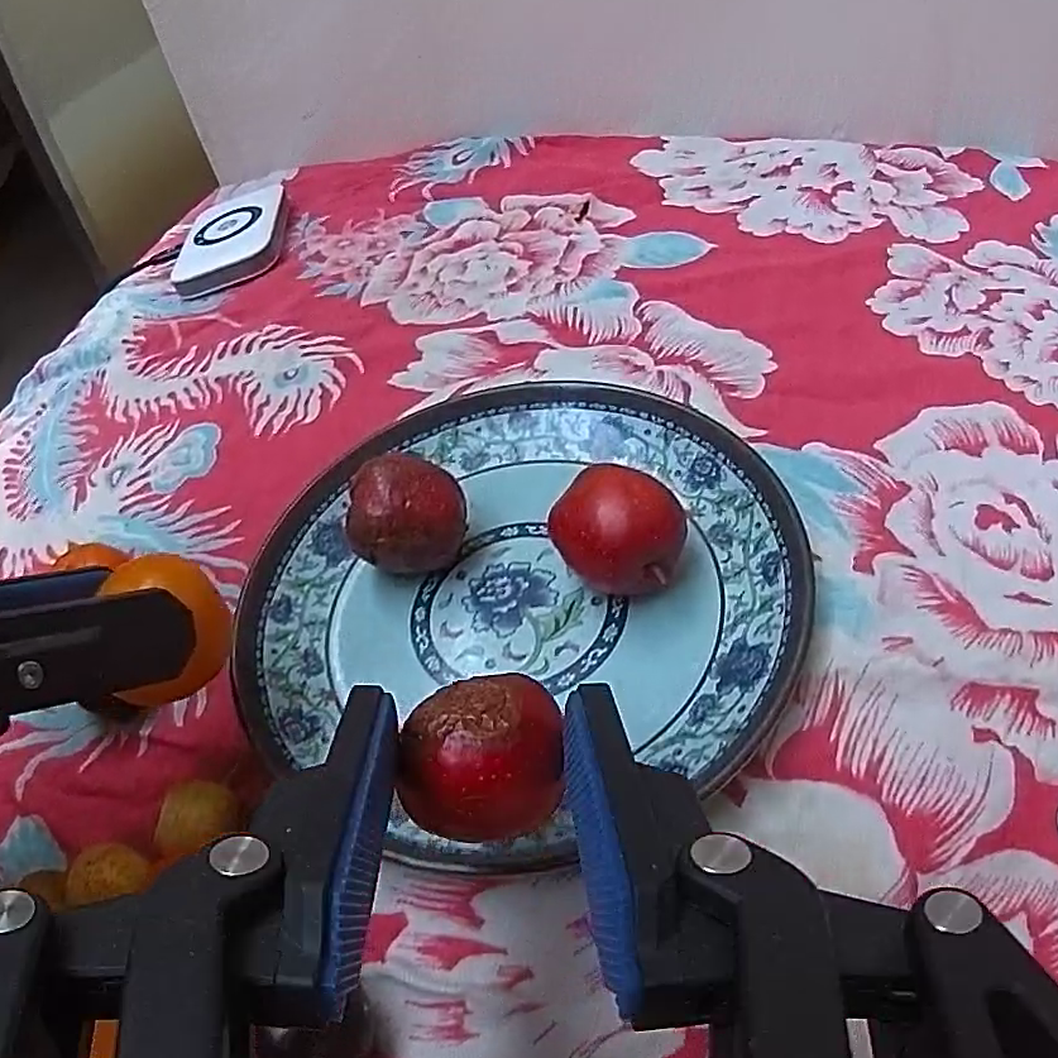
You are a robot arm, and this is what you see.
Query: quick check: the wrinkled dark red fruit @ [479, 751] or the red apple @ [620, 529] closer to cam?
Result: The wrinkled dark red fruit.
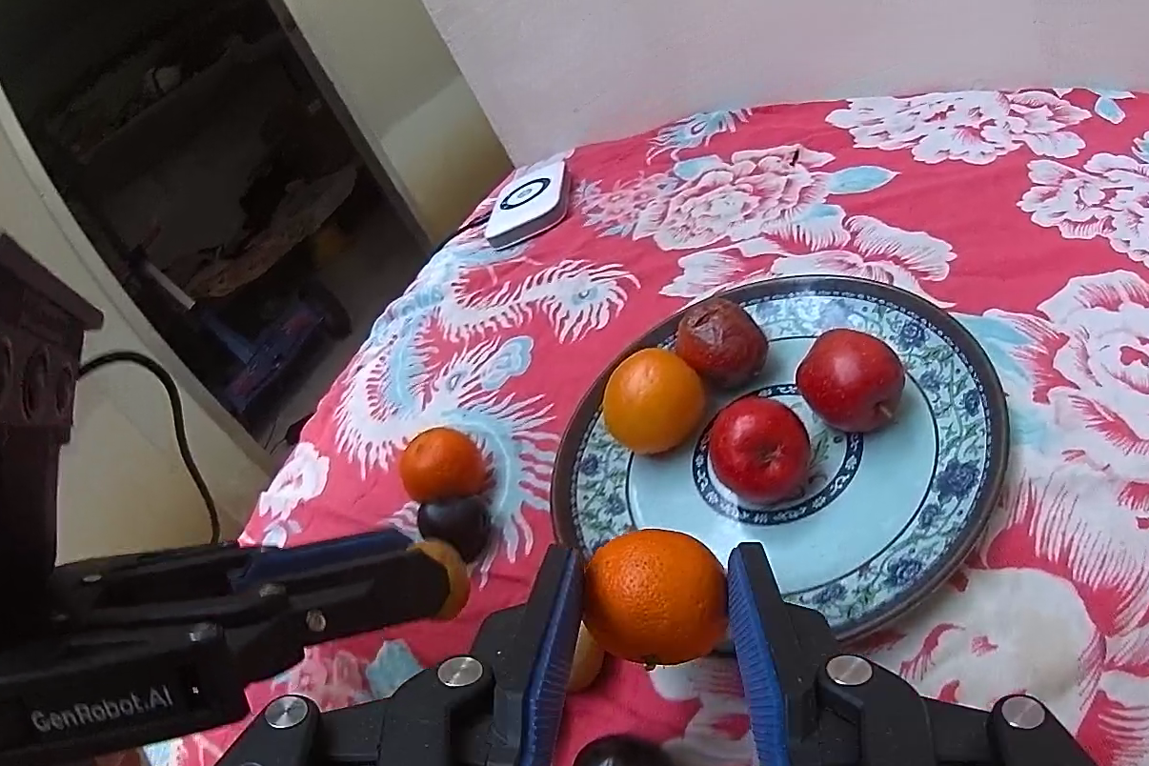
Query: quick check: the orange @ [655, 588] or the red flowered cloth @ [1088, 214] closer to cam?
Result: The orange.
